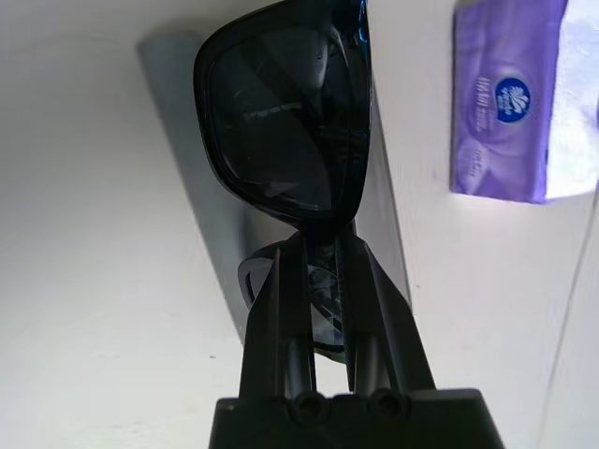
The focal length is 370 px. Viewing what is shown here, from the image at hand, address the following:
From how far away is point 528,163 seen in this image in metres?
0.208

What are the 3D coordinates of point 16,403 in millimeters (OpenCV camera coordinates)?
(-130, 84, 170)

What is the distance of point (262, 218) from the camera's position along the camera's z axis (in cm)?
20.5

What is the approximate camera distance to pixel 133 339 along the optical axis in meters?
0.188

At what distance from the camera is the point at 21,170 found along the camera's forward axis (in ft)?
0.509

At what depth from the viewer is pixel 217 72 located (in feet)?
0.393

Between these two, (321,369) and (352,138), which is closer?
(352,138)

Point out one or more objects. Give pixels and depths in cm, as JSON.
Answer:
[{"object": "black plastic sunglasses", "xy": [284, 112], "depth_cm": 11.8}]

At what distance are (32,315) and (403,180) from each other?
21.9 cm

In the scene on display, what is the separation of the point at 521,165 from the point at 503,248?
11.0 centimetres

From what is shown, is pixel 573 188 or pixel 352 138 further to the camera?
pixel 573 188

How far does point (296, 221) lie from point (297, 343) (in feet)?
0.169

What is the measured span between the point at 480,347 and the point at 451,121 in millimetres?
191

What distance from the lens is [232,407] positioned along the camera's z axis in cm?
6.3

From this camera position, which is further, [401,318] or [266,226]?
[266,226]

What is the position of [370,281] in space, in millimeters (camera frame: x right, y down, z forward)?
(20, 15, 98)

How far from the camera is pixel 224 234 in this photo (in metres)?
0.198

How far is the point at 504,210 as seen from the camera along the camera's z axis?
293 mm
